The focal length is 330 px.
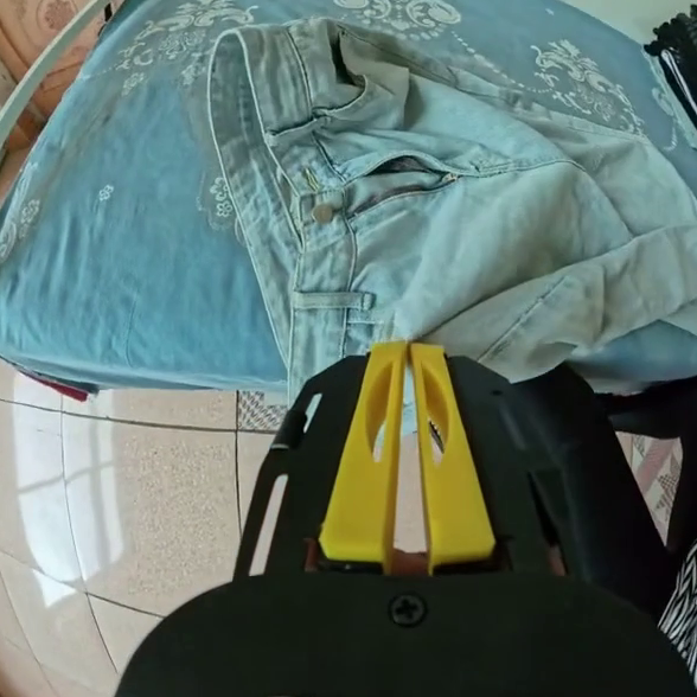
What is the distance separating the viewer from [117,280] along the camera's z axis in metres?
0.306

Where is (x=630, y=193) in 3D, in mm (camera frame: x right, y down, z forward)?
(405, -240, 347)

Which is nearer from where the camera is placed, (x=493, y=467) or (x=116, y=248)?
(x=493, y=467)

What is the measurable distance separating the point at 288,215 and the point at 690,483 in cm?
69.8

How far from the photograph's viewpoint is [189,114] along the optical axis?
1.130 feet

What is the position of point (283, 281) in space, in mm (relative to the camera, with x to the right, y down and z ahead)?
(-59, -59, 296)

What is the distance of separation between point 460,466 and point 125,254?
378 mm

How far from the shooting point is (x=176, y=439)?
0.787m

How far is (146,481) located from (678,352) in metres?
1.156

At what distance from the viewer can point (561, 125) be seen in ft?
1.189

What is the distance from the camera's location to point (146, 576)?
2.407 ft

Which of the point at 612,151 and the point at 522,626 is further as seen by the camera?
the point at 612,151

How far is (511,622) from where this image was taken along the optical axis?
0.128 feet

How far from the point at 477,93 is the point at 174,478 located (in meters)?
1.009

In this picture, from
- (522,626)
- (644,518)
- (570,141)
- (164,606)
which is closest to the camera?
(522,626)

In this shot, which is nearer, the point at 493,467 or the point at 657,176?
the point at 493,467

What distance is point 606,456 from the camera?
25.7 cm

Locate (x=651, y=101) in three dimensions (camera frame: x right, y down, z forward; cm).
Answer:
(63.4, -57.1, 40.8)

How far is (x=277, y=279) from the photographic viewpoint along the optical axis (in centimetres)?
29.6

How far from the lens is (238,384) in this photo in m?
0.347

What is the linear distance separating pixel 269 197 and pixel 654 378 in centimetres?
55.2

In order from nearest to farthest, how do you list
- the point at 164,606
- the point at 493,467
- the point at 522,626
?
the point at 522,626
the point at 493,467
the point at 164,606

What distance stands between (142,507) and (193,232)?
31.89 inches
